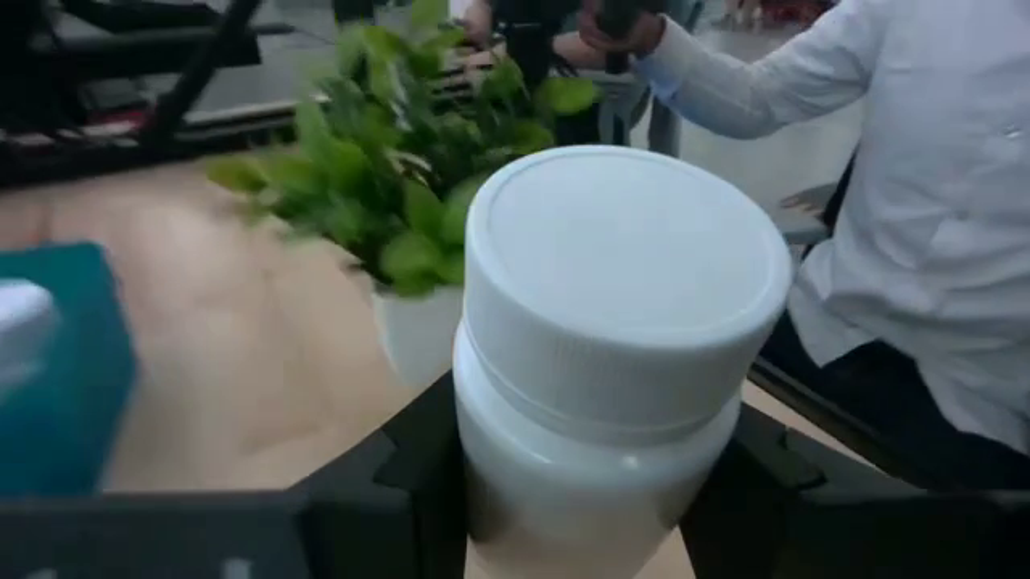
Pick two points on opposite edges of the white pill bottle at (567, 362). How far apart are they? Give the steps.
Physical size ≈ 3.4 cm
Opposite edges: (455, 351), (741, 381)
Size in the image = sqrt((741 - 455)^2 + (381 - 351)^2) = 288 px
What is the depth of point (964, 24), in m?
0.516
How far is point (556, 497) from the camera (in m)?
0.060
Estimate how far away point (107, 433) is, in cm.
23.0
